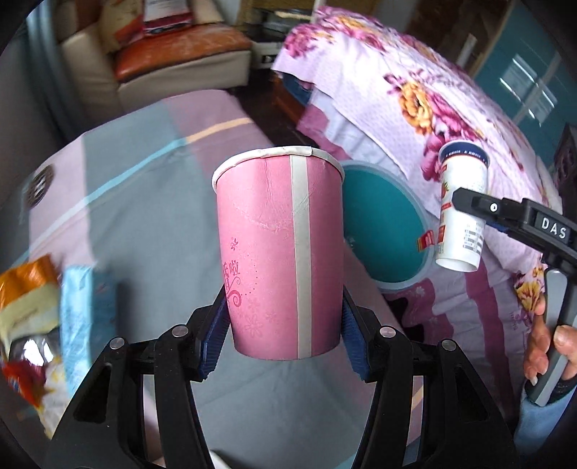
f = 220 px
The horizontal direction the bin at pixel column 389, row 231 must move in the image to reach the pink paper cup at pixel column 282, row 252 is left.
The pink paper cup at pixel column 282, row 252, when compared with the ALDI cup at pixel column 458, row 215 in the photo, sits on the left.
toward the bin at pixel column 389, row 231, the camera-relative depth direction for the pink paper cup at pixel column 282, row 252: farther
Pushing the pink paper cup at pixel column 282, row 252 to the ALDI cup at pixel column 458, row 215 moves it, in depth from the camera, farther
